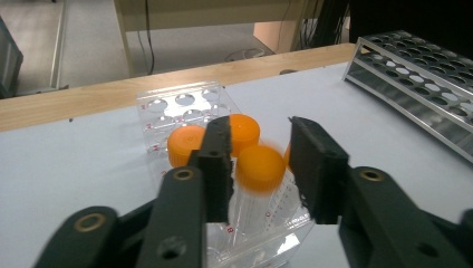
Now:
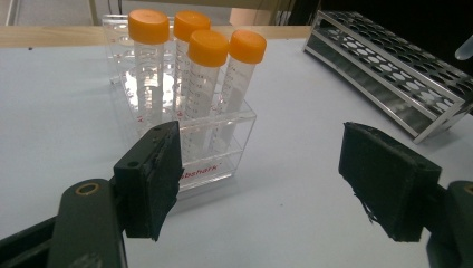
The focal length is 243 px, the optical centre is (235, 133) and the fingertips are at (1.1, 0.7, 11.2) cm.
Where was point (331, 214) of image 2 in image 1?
out of view
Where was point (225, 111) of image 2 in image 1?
[280, 215]
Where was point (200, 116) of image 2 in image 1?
[252, 231]
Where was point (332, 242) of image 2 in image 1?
out of view
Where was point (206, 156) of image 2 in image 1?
[260, 261]
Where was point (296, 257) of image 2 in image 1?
out of view
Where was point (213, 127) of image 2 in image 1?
[267, 245]
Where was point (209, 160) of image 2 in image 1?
[263, 262]
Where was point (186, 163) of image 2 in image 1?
out of view
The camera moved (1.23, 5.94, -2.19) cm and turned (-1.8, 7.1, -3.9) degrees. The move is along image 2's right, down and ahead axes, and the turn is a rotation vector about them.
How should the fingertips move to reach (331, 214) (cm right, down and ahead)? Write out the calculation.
Match in image 1: out of view, so can't triangulate
Depth by eye ≈ 20.9 cm
Right of the camera ≈ 8.4 cm
Down from the camera ≈ 7.1 cm
Offset = (right, down, depth) - fingertips = (8.4, 7.1, 20.9) - (1.1, 0.7, 11.2) = (7.3, 6.4, 9.7) cm
Between the fingers? no
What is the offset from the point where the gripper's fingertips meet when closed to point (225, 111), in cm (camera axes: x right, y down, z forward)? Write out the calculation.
Match in image 1: (280, 215)
Lens distortion: small
Corrected for the turn = (280, 215) rotated by (1.8, -7.1, 3.9) degrees = (244, 207)
Shift in y = 207 - 111 = 96 px
Pixels from centre = 207 - 133 = 74 px
Depth = (focal length * move down - pixels from centre * move ahead) / shift = (243 * 5.94 - 74 * (-2.19)) / 96 = (1443.42 - (-162.06)) / 96 = 1605.48 / 96 = 16.7 cm
Right of the camera = (x - centre x) * depth / focal length = (225 - 235) * 16.7 / 243 = -0.7 cm
Down from the camera = (y - centre y) * depth / focal length = (111 - 133) * 16.7 / 243 = -1.5 cm
Offset = (right, down, depth) - fingertips = (-0.7, -1.5, 16.7) - (1.1, 0.7, 11.2) = (-1.8, -2.2, 5.5) cm
Between the fingers? no
